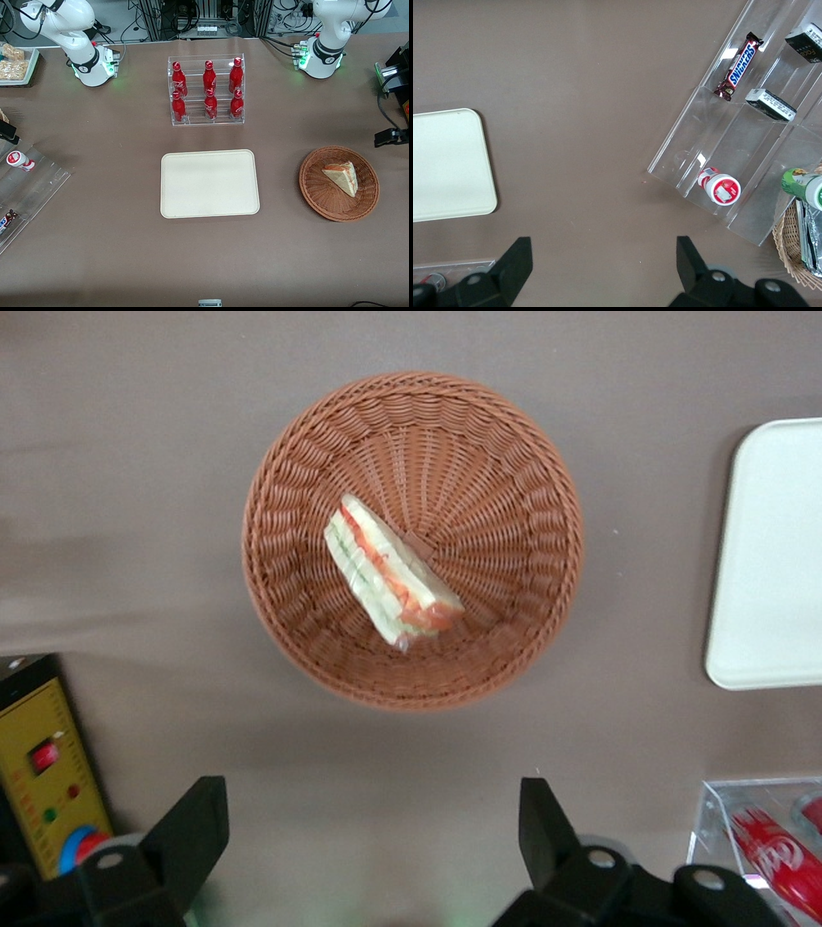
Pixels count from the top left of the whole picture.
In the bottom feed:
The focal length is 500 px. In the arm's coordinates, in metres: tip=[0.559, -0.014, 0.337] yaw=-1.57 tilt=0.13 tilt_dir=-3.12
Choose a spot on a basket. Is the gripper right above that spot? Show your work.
Basket: at (490, 465)
Going straight down, the gripper lands at: (395, 610)
Offset right in the image ≈ 0.085 m
Offset up in the image ≈ 0.103 m
Image right, in the arm's axes = (cos(yaw), sin(yaw)) = (cos(-1.57), sin(-1.57)) = (0.001, -1.000)
Image up, in the arm's axes = (-sin(yaw), cos(yaw)) = (1.000, 0.001)
Move = offset right × image right + offset up × image up = 0.085 × (0.001, -1.000) + 0.103 × (1.000, 0.001) = (0.103, -0.085) m
Target = tip + move = (0.559, -0.014) + (0.103, -0.085) = (0.662, -0.099) m
Length of the move = √(0.103² + (-0.085)²) = 0.134 m
Lined up (within 0.02 m)? 0.134 ≥ 0.02, so no
